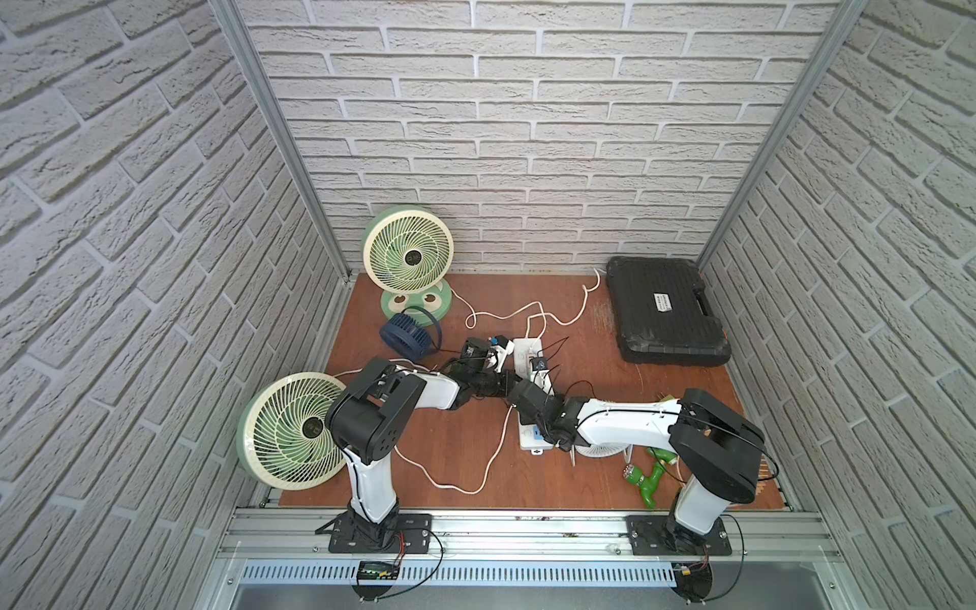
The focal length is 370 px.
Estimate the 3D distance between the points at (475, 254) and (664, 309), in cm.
60.1
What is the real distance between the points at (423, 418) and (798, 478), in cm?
88.2
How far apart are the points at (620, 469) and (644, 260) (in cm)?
64.8
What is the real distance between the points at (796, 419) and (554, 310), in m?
0.64
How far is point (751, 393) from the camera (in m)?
1.00
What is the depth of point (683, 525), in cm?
63.6
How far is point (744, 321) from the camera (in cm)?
102.1
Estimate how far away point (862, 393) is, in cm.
68.6
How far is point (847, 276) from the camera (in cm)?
71.6
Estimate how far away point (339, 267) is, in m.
1.21
